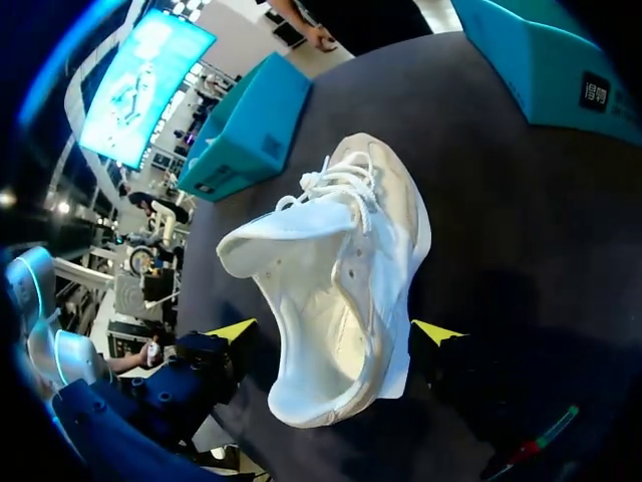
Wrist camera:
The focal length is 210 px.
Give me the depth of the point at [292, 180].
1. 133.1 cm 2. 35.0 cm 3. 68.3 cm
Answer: 2
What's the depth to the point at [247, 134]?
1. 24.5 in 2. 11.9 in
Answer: 2
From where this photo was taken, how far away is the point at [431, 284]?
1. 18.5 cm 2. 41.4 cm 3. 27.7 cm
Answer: 1
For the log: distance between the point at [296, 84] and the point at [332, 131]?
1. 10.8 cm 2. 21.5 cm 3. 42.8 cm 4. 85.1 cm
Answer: 2
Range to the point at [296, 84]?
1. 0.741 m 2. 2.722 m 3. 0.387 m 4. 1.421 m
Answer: 3
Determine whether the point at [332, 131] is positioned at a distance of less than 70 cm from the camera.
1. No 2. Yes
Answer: 2
